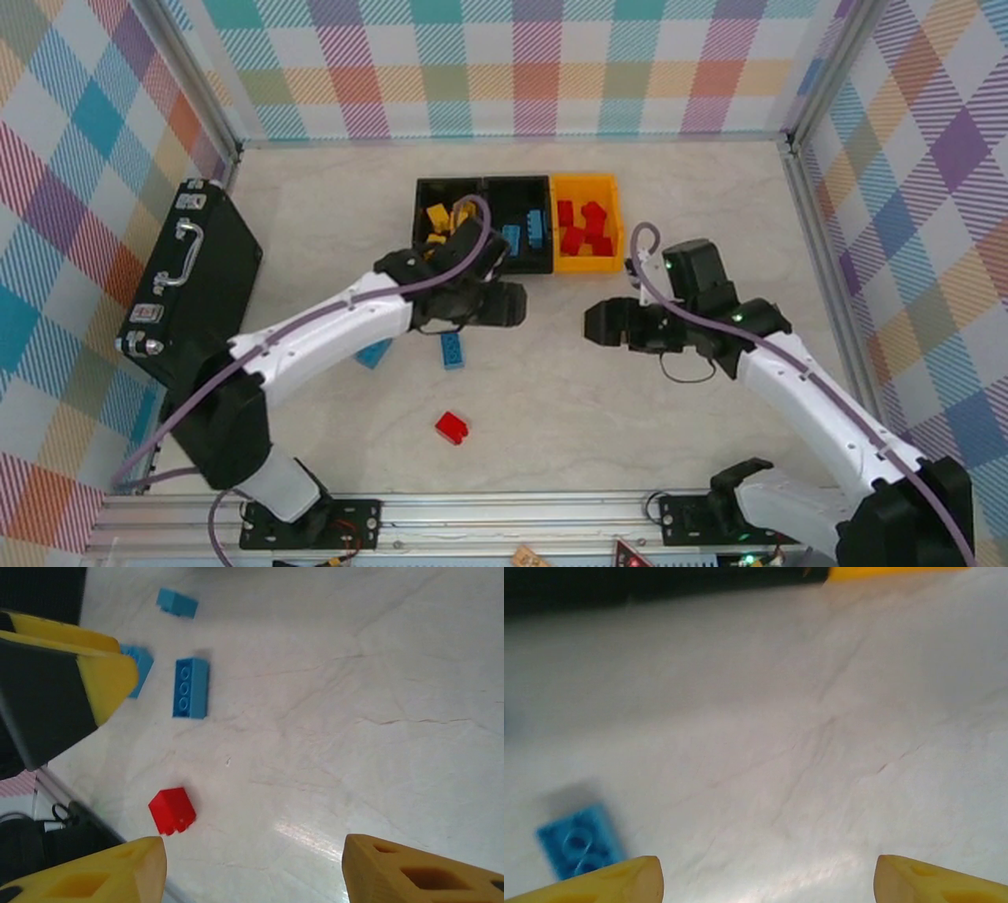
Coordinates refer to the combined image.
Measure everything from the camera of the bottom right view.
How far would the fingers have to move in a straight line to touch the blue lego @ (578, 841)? 133 mm
